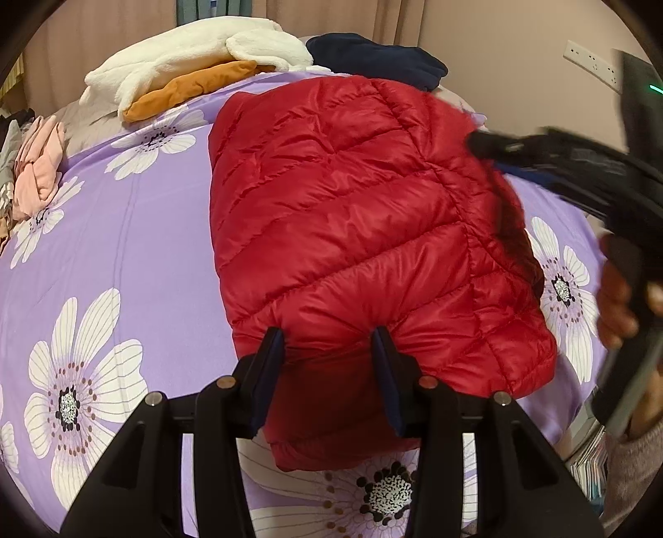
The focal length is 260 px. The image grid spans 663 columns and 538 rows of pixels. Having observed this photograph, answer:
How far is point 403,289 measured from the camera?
114 mm

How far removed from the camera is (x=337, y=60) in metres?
0.433

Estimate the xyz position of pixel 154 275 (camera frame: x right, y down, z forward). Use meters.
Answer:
(-0.175, -0.001, 0.206)

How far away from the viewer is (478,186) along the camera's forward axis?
130mm

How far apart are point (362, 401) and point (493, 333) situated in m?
0.077

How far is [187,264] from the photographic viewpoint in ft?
0.710

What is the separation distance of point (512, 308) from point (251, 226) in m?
0.153

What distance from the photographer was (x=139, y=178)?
0.288 metres

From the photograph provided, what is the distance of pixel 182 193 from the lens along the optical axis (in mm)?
274

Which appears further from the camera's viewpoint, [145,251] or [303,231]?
[145,251]

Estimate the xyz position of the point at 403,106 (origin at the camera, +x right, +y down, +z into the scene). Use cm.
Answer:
(4.6, -11.0, 13.4)

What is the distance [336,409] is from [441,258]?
8.8 centimetres

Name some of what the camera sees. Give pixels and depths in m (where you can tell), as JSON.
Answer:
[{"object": "navy garment", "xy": [381, 58]}, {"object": "orange garment", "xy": [191, 89], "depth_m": 0.330}, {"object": "white fleece garment", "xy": [195, 54]}, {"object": "grey sleeve", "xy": [634, 468]}, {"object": "purple bedspread", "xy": [124, 248], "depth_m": 0.218}]

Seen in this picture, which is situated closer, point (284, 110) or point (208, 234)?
point (284, 110)

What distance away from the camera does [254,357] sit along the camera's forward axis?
0.288 ft

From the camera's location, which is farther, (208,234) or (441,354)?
(208,234)

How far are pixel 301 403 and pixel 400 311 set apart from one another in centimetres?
6.3

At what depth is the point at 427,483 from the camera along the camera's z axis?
0.039m
